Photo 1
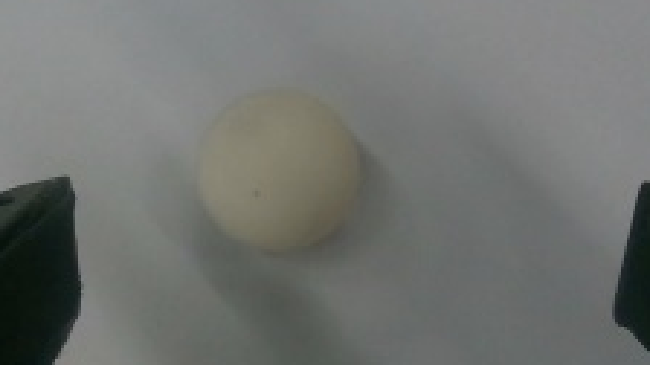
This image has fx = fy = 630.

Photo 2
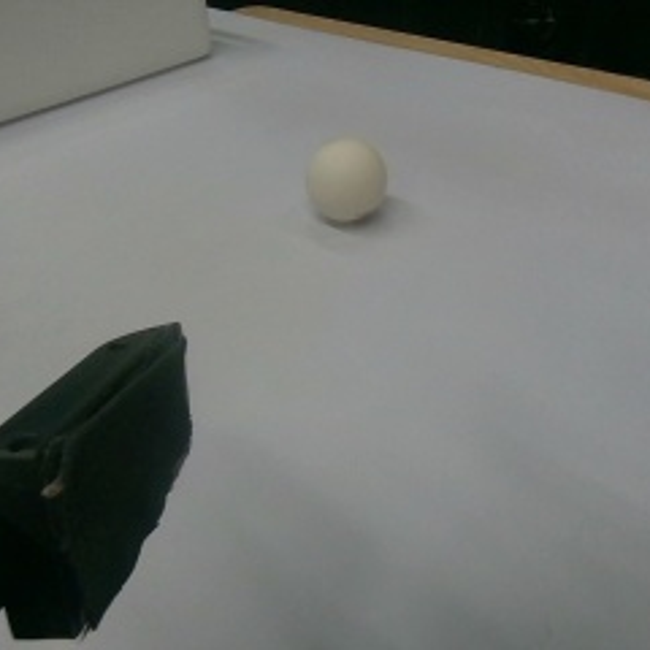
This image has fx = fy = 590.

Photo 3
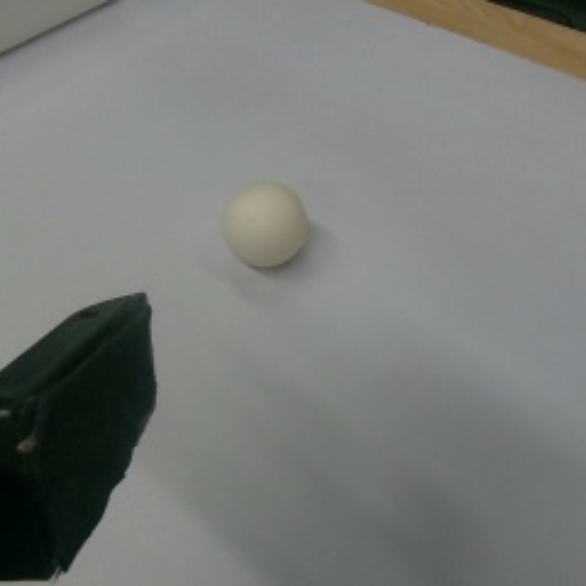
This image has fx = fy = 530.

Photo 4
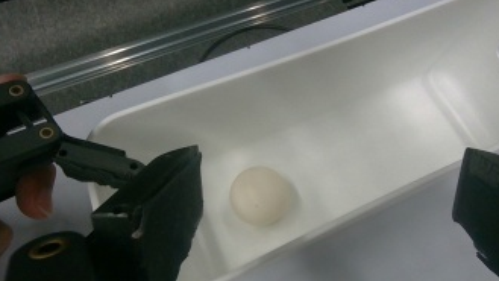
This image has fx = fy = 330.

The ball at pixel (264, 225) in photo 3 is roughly 39 mm across.
